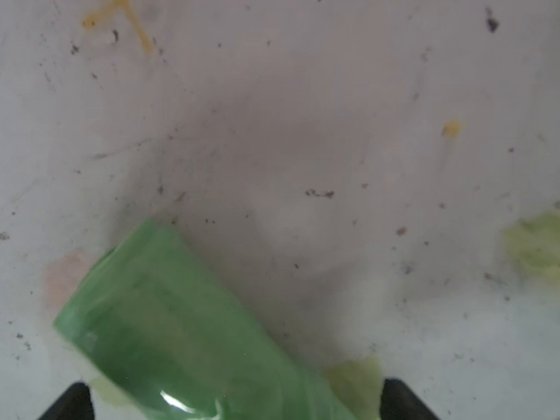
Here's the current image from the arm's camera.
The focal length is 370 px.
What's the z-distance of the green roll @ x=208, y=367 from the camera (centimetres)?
9.0 cm.

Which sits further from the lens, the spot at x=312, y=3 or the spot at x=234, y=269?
The spot at x=234, y=269.

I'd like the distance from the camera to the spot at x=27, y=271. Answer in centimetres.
11.5 cm.

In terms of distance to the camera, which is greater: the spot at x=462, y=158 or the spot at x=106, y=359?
The spot at x=462, y=158.

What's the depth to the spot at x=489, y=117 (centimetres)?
10.6 cm.

